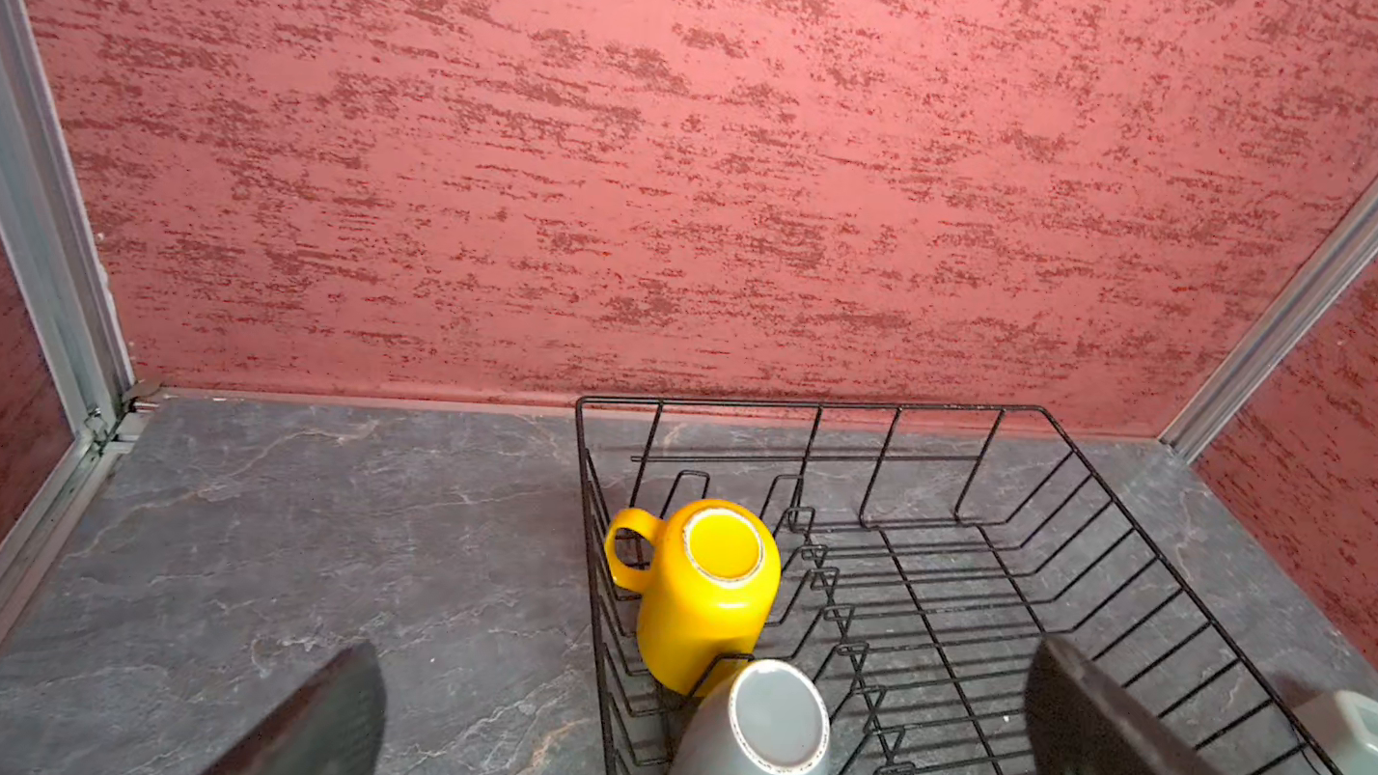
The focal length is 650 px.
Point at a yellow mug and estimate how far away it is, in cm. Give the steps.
Pixel: (705, 586)
Opposite edges: (639, 607), (778, 553)
Apparent size = sqrt((778 - 639)**2 + (607 - 553)**2) = 149 px
Real size ~ 9.1 cm
Distance from the camera = focal length * real size / apparent size = 650 * 9.1 / 149 = 39.7 cm
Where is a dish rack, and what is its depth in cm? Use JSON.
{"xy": [956, 538], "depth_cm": 63.2}
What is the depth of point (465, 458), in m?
0.56
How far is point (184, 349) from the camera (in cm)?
54.5
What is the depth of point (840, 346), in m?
0.68
